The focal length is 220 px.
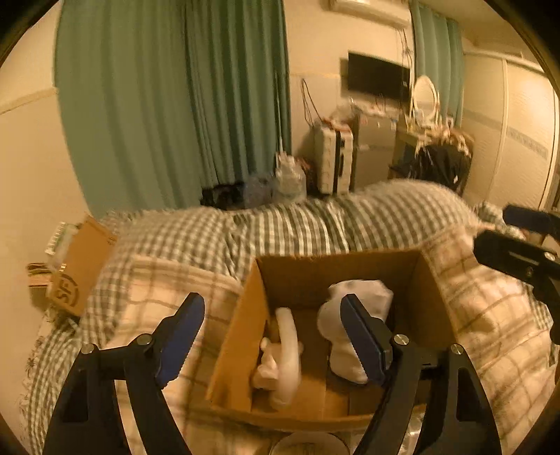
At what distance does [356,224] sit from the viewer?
389mm

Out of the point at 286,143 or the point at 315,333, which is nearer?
the point at 315,333

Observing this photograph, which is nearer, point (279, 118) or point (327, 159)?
point (327, 159)

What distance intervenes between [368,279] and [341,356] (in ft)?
0.35

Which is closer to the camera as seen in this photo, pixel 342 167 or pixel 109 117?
pixel 109 117

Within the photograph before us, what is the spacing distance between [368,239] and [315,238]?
9.9cm

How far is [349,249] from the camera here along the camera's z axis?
1.253 feet

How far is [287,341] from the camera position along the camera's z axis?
0.751 feet

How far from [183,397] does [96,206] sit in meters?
0.82

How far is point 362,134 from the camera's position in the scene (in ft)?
5.16

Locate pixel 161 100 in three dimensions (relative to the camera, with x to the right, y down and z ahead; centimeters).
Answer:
(-74.2, -93.5, 108.3)

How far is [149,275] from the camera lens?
27.6cm

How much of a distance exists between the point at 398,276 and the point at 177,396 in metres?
0.30

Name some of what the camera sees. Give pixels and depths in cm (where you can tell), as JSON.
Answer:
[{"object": "white bundled cloth", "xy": [363, 298]}, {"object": "open cardboard box", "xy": [245, 315], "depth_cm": 21.8}]

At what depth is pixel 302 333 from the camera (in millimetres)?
277

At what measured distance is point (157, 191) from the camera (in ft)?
3.77

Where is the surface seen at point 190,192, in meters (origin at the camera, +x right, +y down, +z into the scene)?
(-0.695, -0.403, 1.717)

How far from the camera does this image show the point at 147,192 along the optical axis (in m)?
1.03
